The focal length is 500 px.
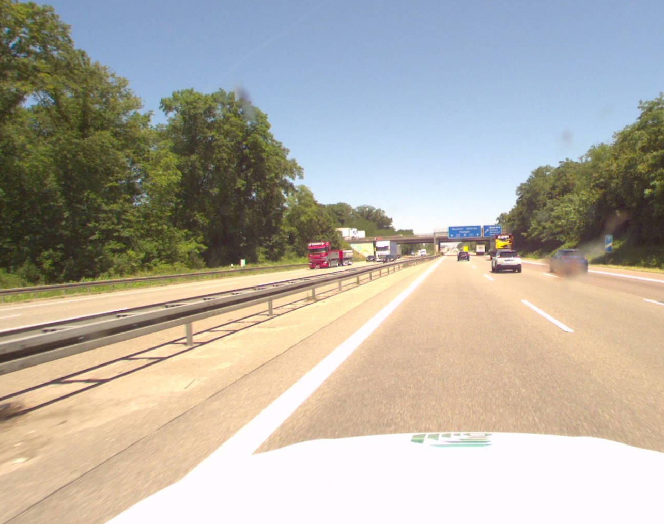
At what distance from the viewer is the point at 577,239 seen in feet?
204

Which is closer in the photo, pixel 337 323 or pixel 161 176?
pixel 337 323

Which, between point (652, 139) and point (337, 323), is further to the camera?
point (652, 139)

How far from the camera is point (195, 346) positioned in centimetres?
952

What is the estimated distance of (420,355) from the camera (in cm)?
737

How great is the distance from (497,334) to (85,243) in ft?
178

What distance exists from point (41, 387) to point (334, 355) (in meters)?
3.64

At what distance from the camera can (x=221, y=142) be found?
76.2 metres

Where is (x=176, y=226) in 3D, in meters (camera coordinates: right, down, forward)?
(-22.89, -5.61, 85.63)

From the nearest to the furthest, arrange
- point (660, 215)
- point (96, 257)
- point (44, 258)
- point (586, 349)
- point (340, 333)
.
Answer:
point (586, 349) < point (340, 333) < point (660, 215) < point (44, 258) < point (96, 257)

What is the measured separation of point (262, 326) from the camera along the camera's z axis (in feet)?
38.1

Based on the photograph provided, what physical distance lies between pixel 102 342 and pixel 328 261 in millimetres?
61179

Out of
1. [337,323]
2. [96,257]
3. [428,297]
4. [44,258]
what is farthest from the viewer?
[96,257]

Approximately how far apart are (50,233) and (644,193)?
181 feet

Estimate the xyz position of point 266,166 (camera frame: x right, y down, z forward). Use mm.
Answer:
(-9300, -14907, 82591)

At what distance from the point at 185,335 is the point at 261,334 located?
66.8 inches

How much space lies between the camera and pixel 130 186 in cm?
6954

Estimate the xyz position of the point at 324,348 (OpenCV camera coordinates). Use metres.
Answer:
(-0.04, 1.40, 8.52)

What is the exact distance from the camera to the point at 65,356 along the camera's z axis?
20.7ft

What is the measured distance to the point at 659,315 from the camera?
10292 millimetres

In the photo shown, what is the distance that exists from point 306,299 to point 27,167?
5172cm

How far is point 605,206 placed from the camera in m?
52.9
